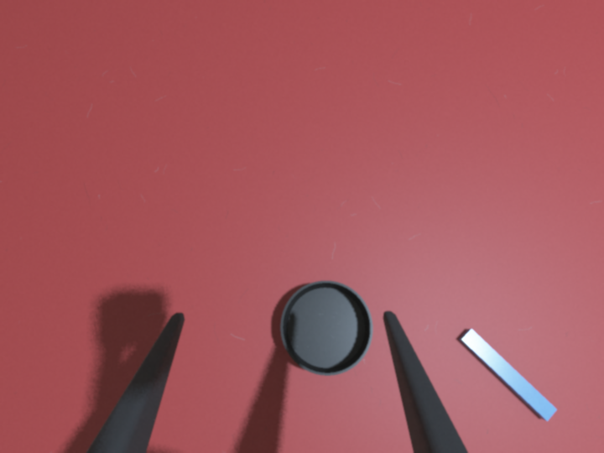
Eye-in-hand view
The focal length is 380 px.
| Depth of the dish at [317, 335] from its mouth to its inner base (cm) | 1.8 centimetres |
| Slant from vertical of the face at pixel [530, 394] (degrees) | 90° |
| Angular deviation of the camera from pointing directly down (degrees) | 15° |
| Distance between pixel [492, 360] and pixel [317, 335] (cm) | 10.6 centimetres |
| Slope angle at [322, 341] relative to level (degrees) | 0° |
